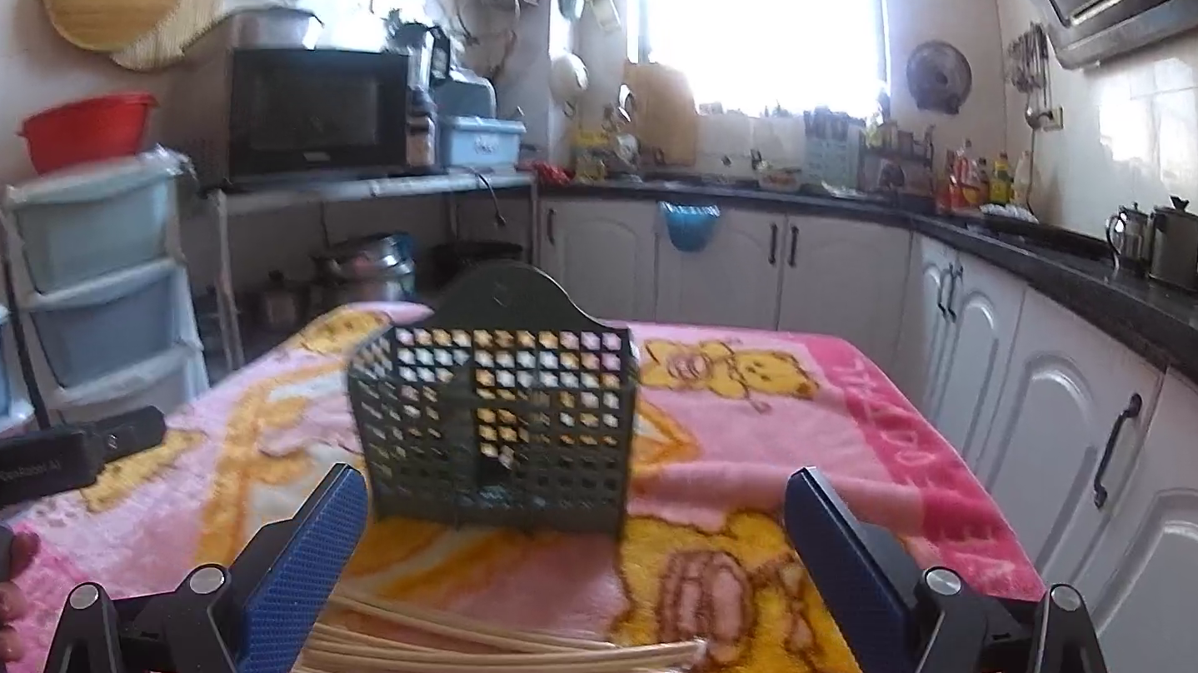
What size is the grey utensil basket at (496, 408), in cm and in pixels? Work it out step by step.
Actual span: about 17.5 cm
Opposite edges: (484, 524), (499, 261)
Span in pixels = sqrt((499 - 484)^2 + (524 - 261)^2) = 263 px
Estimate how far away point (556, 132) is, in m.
2.004
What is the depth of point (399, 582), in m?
0.262
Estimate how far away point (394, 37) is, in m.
1.126
